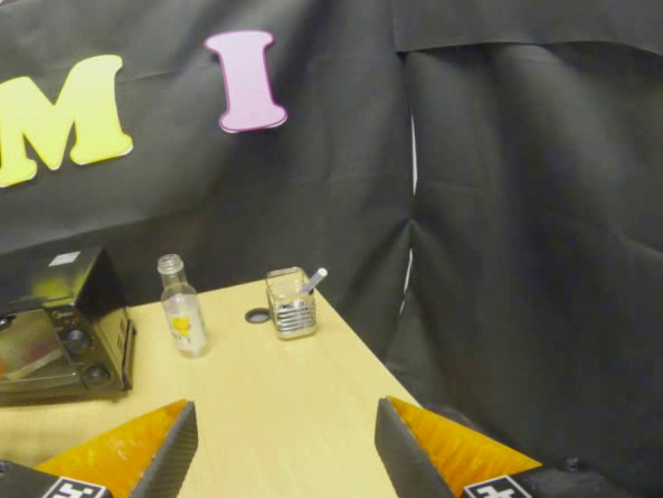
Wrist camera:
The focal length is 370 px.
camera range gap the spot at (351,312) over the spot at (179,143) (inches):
12.0
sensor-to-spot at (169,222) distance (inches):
29.2
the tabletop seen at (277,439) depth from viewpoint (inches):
14.7
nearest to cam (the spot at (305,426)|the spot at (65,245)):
spot at (305,426)
